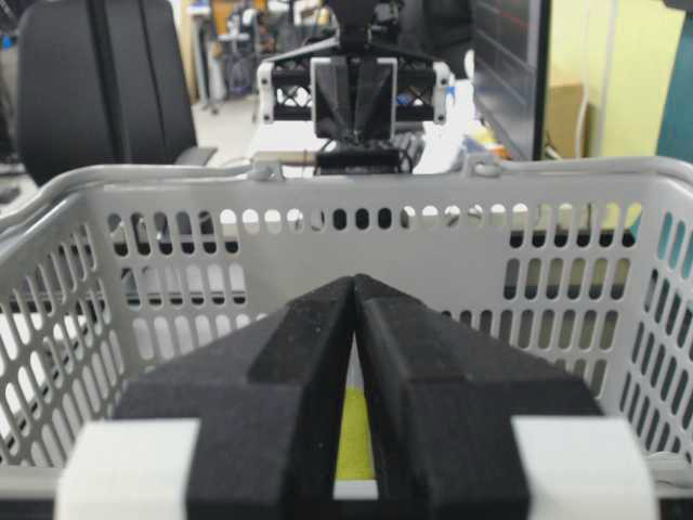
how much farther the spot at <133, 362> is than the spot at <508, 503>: 47.9 cm
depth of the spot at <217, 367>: 9.5 cm
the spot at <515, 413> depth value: 8.1 cm
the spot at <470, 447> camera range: 7.9 cm
